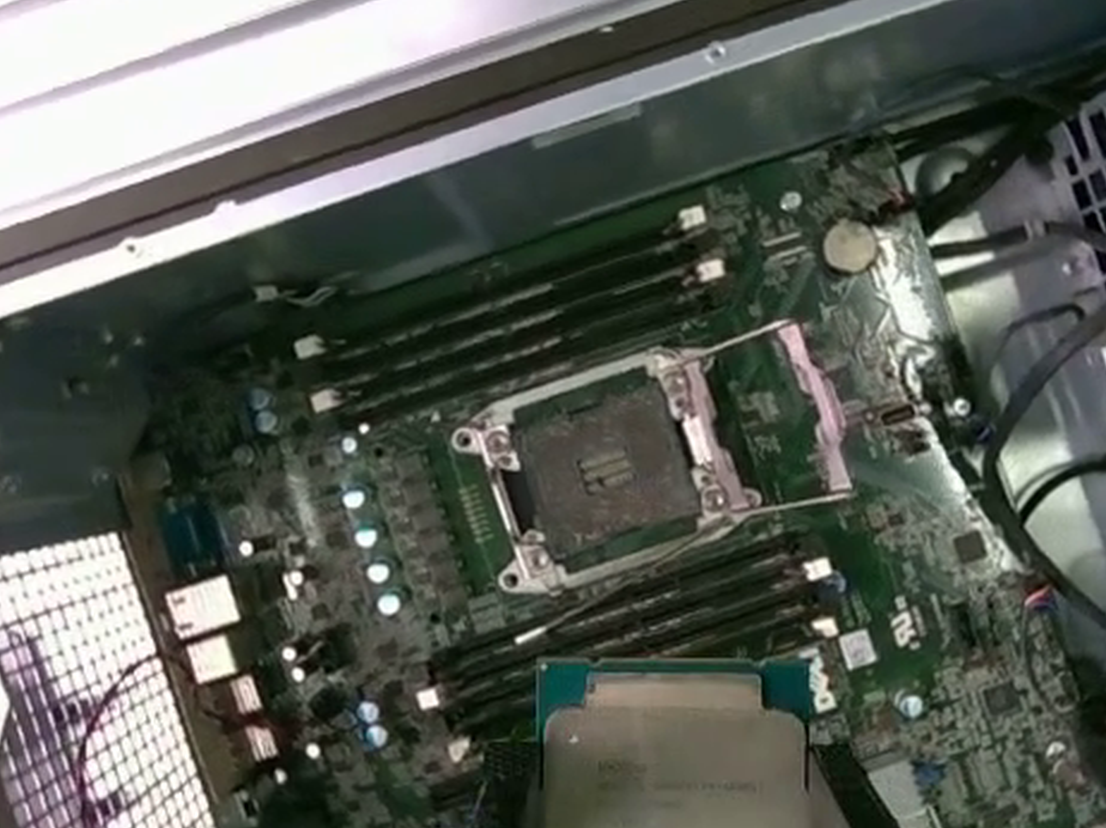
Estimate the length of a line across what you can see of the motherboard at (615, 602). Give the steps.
True span ~ 28.9 cm
Edge pixels: (222, 709), (975, 505)
Span in the image = sqrt((975 - 222)**2 + (709 - 505)**2) = 780 px
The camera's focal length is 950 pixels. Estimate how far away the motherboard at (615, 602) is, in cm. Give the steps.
Distance from the camera = focal length * true span / span in the image = 950 * 28.9 / 780 = 35.2 cm
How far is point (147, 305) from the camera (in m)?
0.268
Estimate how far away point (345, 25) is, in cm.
38.4
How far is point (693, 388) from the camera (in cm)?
35.2
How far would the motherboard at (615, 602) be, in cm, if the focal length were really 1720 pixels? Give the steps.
Distance from the camera = focal length * true span / span in the image = 1720 * 28.9 / 780 = 63.7 cm
